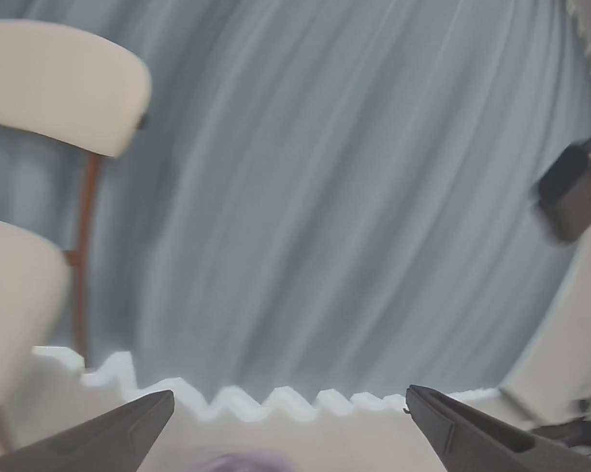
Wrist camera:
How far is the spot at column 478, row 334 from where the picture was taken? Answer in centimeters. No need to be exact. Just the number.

106

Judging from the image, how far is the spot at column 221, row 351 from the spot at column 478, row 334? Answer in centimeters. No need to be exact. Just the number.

125

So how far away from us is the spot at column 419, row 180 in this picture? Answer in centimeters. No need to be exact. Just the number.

65

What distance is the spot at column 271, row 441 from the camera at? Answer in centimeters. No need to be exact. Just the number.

59

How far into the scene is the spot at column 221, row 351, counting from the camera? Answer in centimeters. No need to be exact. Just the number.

56

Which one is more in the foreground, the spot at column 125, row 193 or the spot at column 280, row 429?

spot at column 125, row 193

